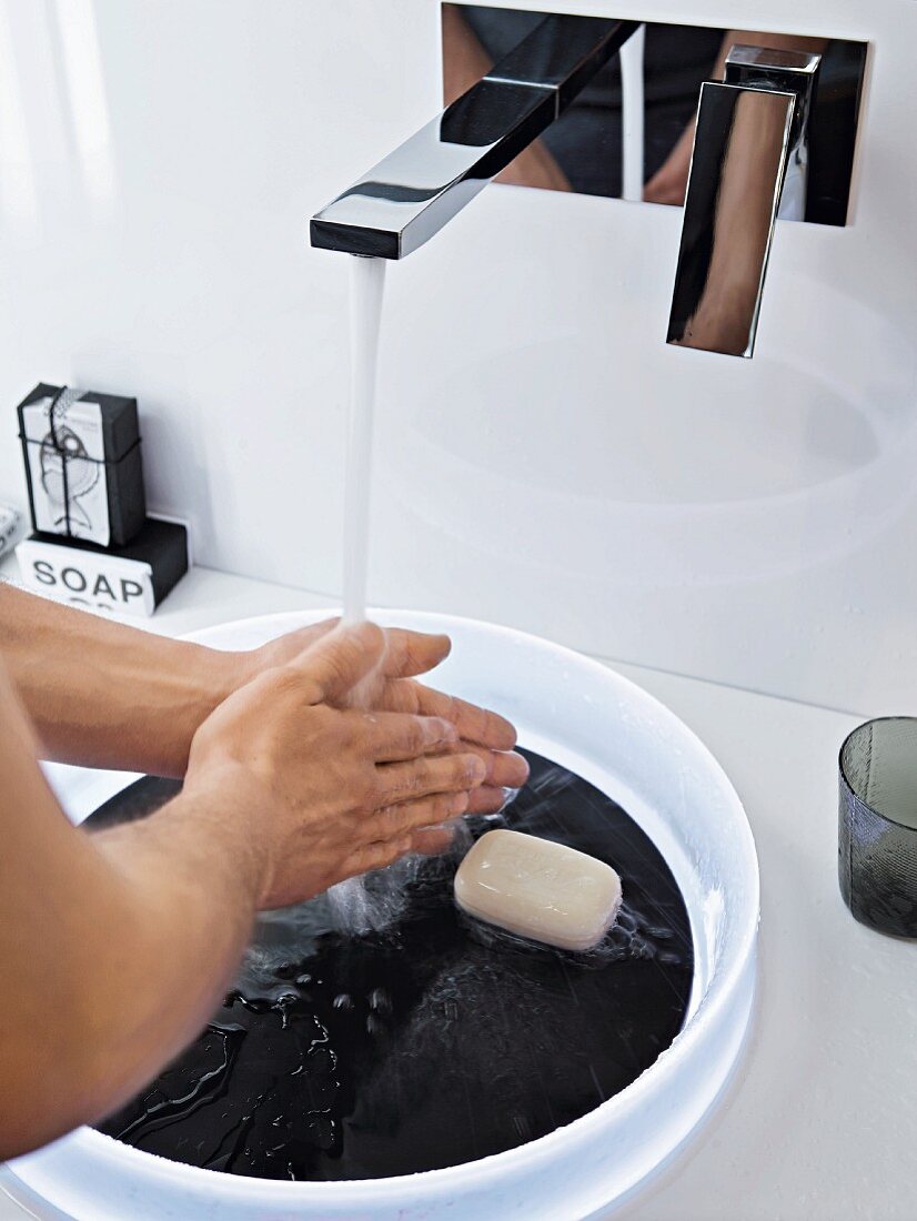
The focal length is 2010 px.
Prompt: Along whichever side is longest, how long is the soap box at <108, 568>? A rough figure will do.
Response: 4 inches.

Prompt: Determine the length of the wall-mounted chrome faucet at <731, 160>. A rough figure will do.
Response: 10 inches.

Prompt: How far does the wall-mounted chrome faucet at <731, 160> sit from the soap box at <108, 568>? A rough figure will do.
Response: 21 inches.

